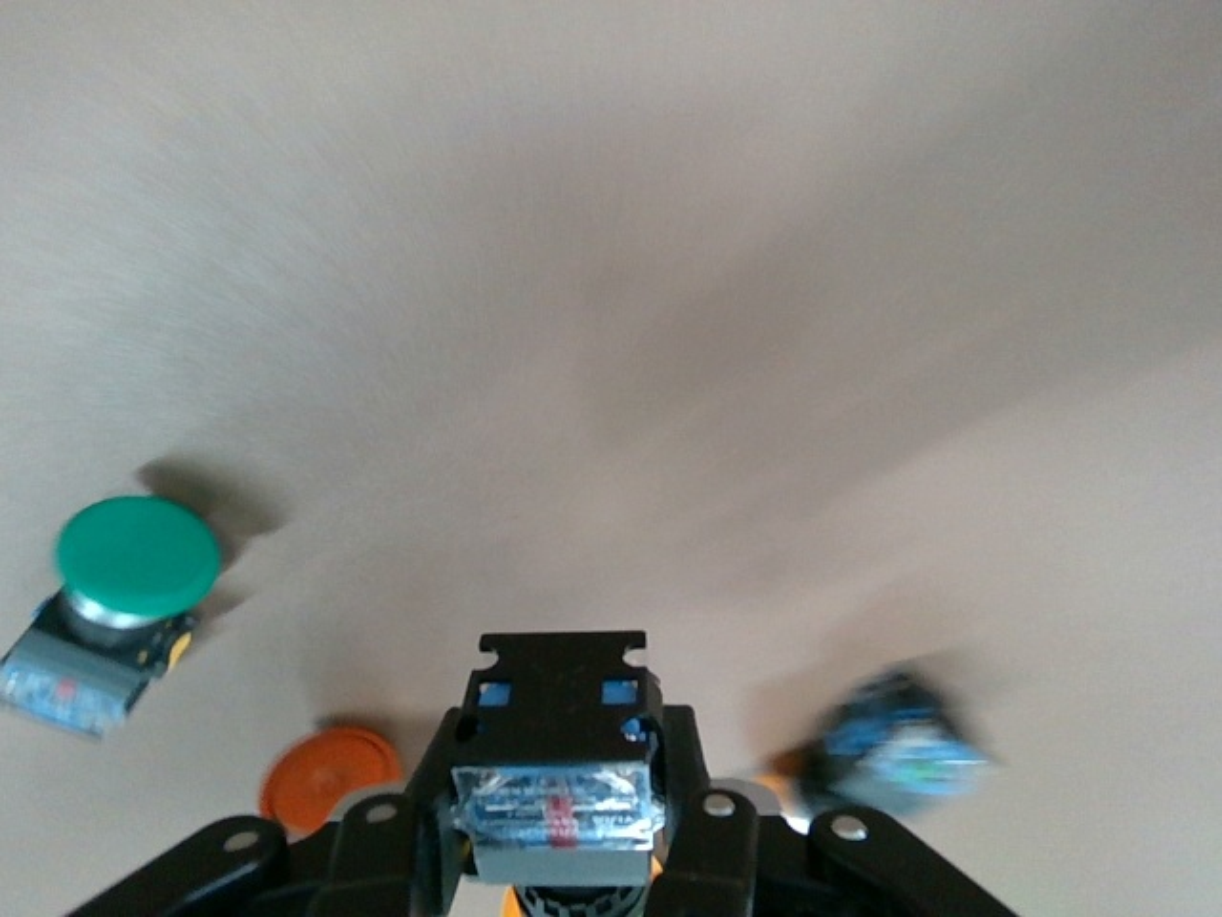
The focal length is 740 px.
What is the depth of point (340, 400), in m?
0.198
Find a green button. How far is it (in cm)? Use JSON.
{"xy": [138, 554], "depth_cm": 19.8}
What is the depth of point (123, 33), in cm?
15.2
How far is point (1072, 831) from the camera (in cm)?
31.1
